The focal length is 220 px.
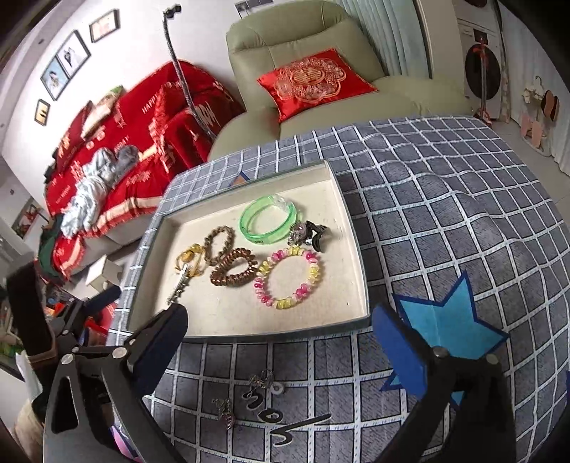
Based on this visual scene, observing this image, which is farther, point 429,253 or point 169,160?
point 169,160

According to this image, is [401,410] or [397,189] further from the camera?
[397,189]

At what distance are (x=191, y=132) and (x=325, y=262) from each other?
81.8 cm

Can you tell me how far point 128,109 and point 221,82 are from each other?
71.2 cm

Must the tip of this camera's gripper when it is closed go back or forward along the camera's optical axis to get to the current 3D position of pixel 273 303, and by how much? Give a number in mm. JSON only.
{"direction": "forward", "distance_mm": 79}

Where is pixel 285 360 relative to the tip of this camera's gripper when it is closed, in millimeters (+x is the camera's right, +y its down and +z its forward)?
(5, 70, 51)

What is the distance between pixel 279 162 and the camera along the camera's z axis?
0.369 meters

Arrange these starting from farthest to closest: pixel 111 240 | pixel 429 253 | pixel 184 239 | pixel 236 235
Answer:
pixel 111 240 > pixel 184 239 > pixel 236 235 > pixel 429 253

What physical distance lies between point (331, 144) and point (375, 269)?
251mm

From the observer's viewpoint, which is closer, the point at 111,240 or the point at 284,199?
the point at 284,199

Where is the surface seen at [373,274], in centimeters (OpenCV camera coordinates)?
(9.2, 3.0, 19.8)

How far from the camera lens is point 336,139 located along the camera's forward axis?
0.355m

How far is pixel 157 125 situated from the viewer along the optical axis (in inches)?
34.15

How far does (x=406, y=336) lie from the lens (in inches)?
2.88

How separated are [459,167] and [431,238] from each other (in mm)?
148

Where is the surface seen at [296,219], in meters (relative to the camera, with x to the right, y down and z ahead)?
(0.021, -0.029, 0.263)

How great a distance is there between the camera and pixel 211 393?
0.583 feet

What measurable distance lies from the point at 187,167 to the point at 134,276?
2.198 feet

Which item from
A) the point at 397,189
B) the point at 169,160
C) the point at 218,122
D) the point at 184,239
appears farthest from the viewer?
the point at 218,122

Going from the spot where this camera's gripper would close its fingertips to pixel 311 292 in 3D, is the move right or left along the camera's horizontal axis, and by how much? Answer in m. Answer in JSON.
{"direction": "right", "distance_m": 0.030}

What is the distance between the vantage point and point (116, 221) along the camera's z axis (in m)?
1.034

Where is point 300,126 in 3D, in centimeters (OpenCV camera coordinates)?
(7.2, -38.7, 65.1)

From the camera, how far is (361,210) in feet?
0.811

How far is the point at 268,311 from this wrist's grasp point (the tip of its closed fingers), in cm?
8.9

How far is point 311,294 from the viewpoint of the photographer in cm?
20.6

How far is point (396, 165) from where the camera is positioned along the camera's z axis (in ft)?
0.867

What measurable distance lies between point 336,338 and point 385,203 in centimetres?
16.5
